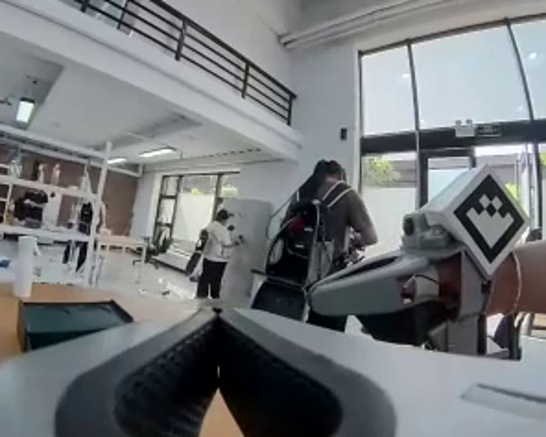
Input: Judging from the image, how far is the box near 71,312 from point 26,56 in meters?
Output: Between the box near 71,312 and point 26,56, the distance is 3.36 m.
Input: Judging from the image, how far is point 415,122 from point 63,128 in meters?
Output: Between point 415,122 and point 63,128, the distance is 6.28 m.
Input: Judging from the image, how far is point 321,205 from point 41,8 in meters?
Output: Between point 321,205 and point 41,8, the distance is 2.72 m.
Input: Judging from the image, how far is point 141,78 from point 303,69 in meters?
Output: Between point 141,78 and point 303,69, the distance is 3.56 m.
Input: Under 0.3 m from the camera, the box near 71,312? (Y/N)
Output: N.
Input: Who's farther from the camera here, point 303,69 or point 141,78?
Output: Seen from the camera, of point 303,69 and point 141,78 the further one is point 303,69.
Input: Estimate the camera's range to point 321,205. Give it in meters.
Output: From the look of it, point 321,205 is 1.40 m from the camera.
Input: Is point 415,122 farther from the camera than point 41,8? (Y/N)
Output: Y.
